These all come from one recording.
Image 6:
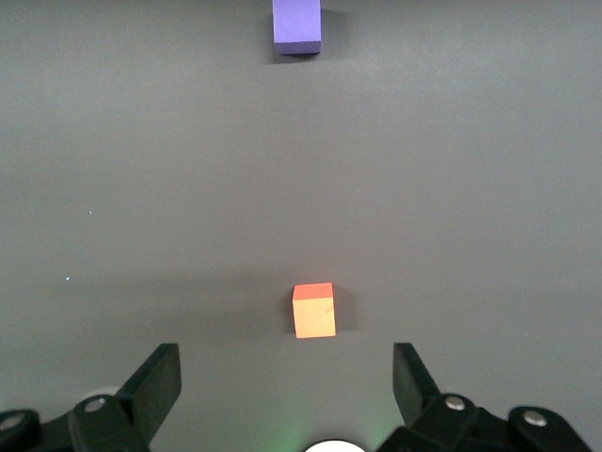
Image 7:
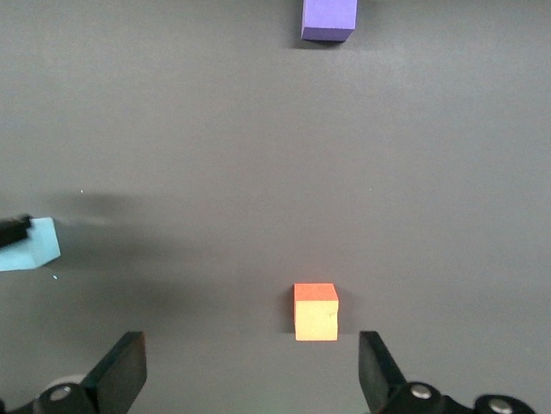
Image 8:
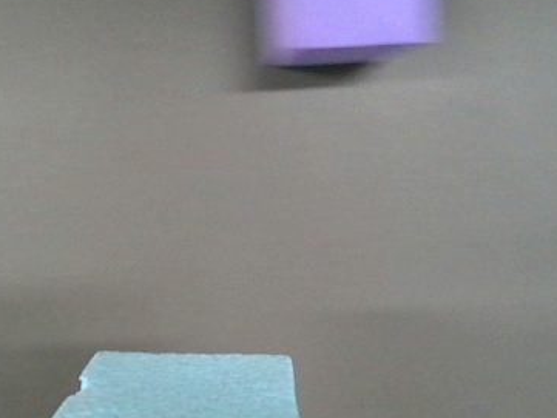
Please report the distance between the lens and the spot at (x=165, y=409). 13.4 cm
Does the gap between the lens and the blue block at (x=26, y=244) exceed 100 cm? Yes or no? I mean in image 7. no
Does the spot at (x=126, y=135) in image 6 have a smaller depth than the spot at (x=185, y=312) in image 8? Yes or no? no
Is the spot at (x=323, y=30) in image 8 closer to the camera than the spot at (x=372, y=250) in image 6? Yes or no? yes
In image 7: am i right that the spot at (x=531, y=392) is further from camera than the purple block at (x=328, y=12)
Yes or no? yes
